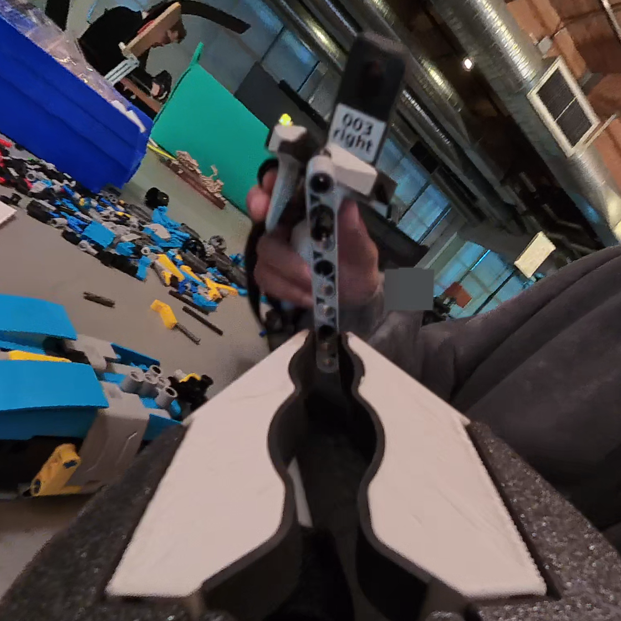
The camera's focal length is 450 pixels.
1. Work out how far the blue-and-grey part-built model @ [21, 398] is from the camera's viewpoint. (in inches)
Approx. 6.0 inches.
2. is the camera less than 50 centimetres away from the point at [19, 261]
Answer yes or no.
Yes.
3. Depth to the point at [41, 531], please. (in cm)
Approx. 17.0 centimetres.
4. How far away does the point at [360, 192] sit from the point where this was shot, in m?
Approx. 0.268 metres.
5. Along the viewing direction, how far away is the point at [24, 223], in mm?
Approx. 399 millimetres.
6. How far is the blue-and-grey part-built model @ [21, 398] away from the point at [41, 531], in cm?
Approx. 6.0 centimetres.
